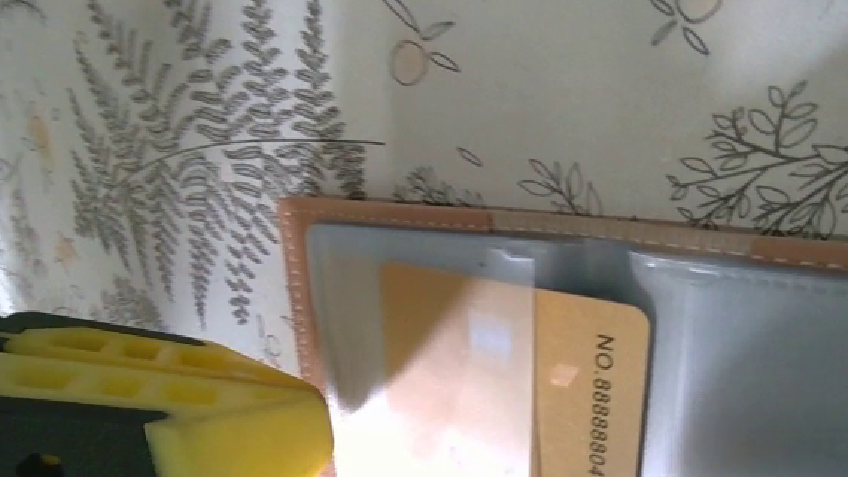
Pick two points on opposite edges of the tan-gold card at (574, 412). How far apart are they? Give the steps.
Physical size ≈ 2.0 cm
Endpoints: (534, 409), (642, 418)
Size in the image = sqrt((642 - 534)^2 + (418 - 409)^2) = 108 px
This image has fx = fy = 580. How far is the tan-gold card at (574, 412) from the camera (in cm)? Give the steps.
Distance = focal length * physical size / size in the image = 580 * 2.0 / 108 = 10.7 cm
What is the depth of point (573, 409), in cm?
10.2
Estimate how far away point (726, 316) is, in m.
0.09
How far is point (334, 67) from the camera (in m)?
0.12
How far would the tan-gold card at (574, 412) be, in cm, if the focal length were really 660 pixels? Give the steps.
Distance = focal length * physical size / size in the image = 660 * 2.0 / 108 = 12.2 cm
